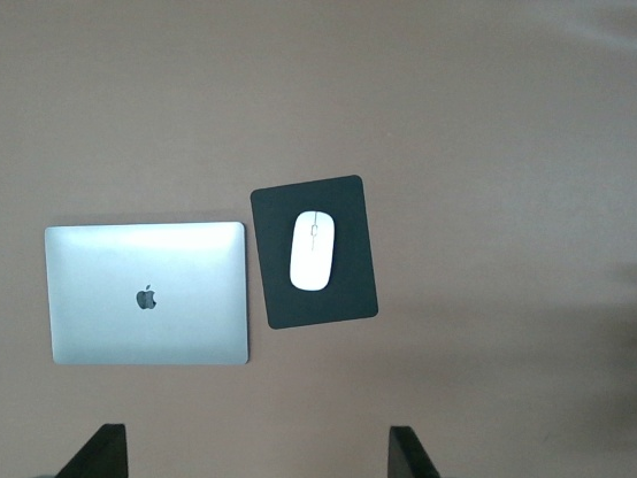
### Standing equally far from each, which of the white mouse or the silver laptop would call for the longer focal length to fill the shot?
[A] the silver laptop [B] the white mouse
[B]

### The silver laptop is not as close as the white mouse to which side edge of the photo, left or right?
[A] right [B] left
[A]

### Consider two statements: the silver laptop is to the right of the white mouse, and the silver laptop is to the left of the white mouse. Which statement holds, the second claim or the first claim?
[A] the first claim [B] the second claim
[B]

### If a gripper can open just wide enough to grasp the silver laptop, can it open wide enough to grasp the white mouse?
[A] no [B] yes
[B]

